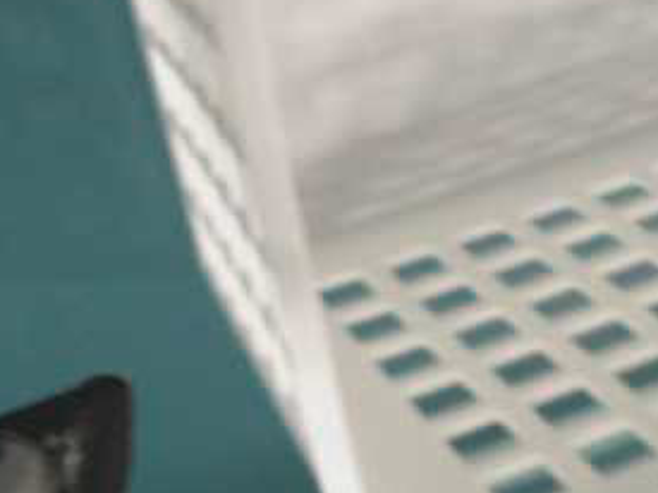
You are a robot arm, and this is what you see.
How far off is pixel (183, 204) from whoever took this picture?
~31 centimeters.
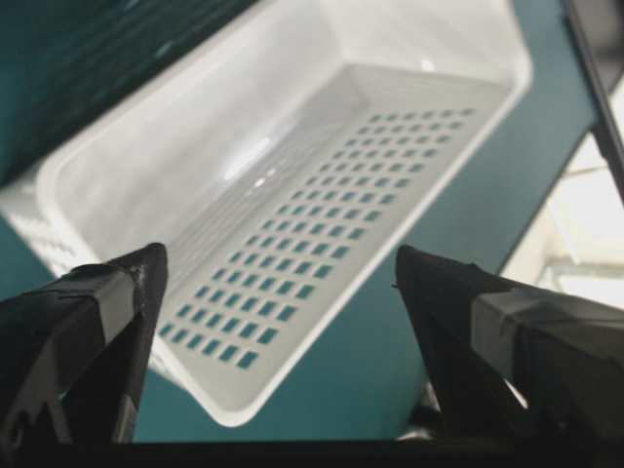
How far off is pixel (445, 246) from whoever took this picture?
~57 centimeters.
